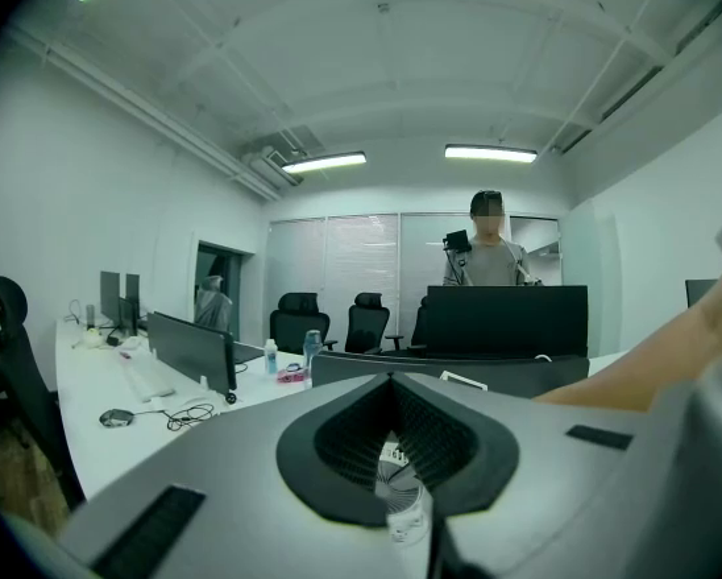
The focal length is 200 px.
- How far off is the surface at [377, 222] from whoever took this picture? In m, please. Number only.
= 2.85
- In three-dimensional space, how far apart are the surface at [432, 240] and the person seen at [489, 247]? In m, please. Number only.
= 1.80
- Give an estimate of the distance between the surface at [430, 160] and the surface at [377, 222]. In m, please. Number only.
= 1.31
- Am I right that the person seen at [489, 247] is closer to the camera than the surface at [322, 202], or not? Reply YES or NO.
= YES
